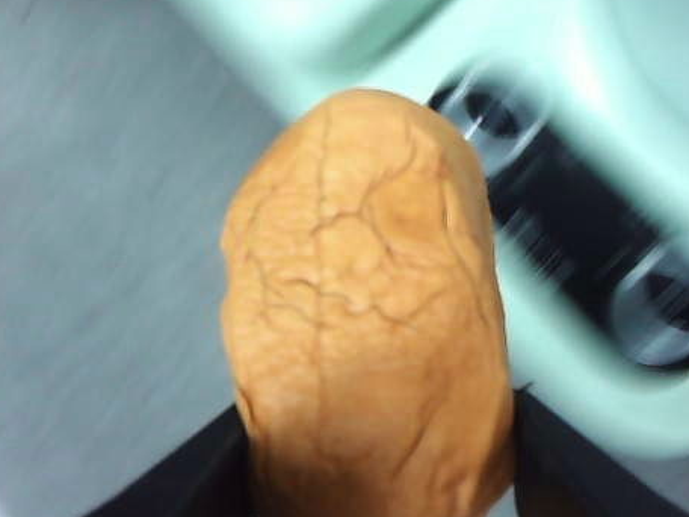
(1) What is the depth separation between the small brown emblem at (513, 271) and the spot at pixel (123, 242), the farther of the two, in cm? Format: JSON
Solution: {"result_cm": null}
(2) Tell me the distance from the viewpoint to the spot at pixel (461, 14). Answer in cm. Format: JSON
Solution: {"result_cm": 25.8}
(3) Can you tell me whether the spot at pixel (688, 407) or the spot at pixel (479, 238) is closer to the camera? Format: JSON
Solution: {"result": "spot at pixel (479, 238)"}
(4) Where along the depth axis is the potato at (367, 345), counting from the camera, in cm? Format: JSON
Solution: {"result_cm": 9.7}
